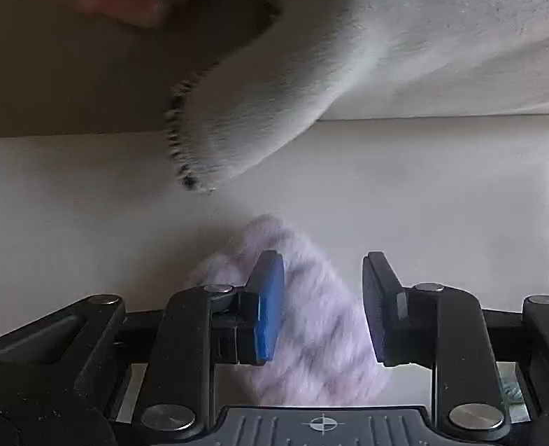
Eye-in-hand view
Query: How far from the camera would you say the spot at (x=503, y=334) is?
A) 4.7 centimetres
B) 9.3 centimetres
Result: B
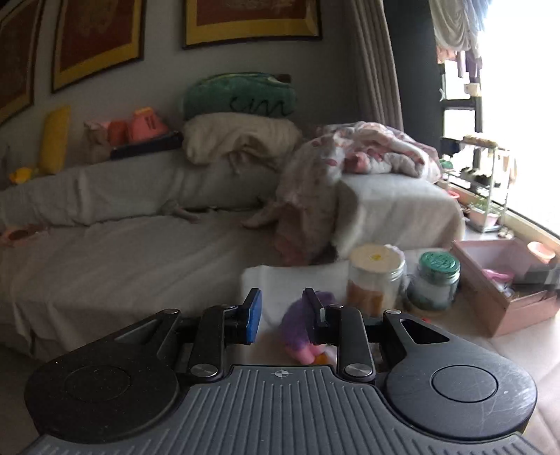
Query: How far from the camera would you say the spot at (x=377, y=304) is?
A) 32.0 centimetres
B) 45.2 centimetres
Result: A
